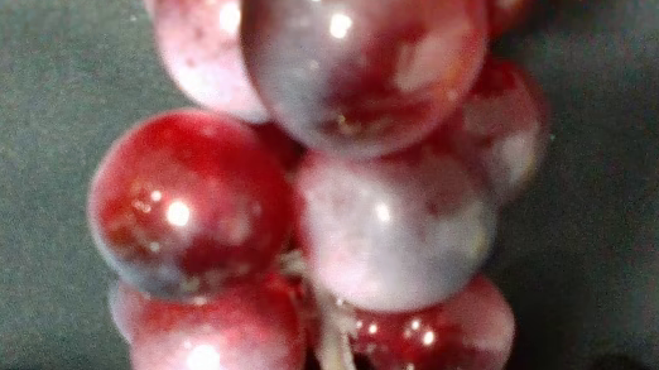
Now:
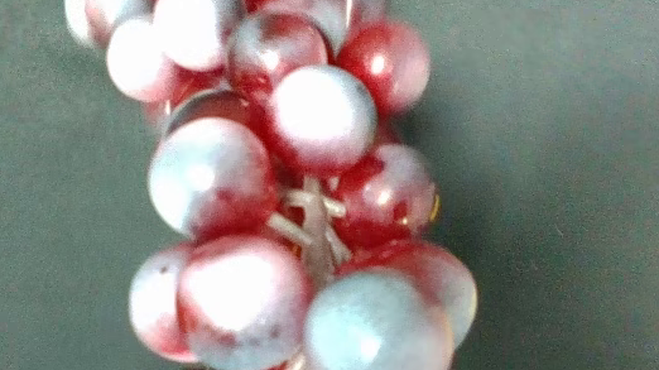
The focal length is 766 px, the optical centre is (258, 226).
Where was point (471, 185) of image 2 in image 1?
out of view
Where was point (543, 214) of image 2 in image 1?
out of view
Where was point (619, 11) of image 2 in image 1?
out of view
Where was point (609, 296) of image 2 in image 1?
out of view
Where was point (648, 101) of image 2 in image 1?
out of view
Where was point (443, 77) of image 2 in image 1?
out of view
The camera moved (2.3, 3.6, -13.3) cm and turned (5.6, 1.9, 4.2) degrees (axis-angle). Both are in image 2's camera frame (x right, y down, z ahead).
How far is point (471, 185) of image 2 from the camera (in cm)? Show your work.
Match in image 1: out of view, so can't triangulate
Depth by eye ~ 26.8 cm
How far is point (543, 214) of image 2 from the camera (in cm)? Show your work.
Match in image 1: out of view, so can't triangulate
Depth by eye ~ 27.4 cm
